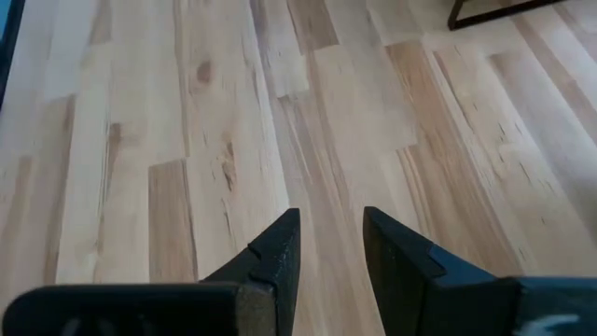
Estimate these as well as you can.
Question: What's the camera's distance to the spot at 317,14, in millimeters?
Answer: Approximately 351mm

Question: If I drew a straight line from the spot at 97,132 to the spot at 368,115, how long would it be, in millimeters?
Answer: Approximately 290mm

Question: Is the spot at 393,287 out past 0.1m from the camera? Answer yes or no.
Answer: No

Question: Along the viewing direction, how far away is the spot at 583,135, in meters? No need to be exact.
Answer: Approximately 0.26m

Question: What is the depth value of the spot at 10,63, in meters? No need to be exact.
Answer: Approximately 0.38m

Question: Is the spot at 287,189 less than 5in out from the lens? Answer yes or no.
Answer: No

